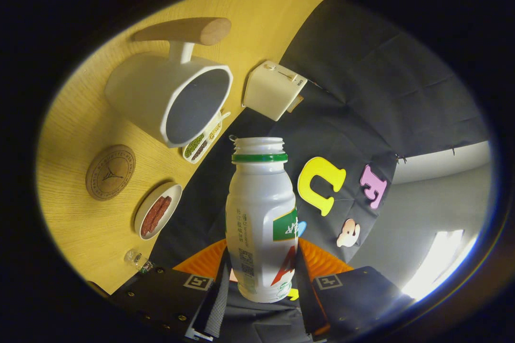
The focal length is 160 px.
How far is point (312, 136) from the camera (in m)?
0.905
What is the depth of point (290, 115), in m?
0.880
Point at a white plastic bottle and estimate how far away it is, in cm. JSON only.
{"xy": [260, 203], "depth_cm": 9.1}
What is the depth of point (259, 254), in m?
0.093
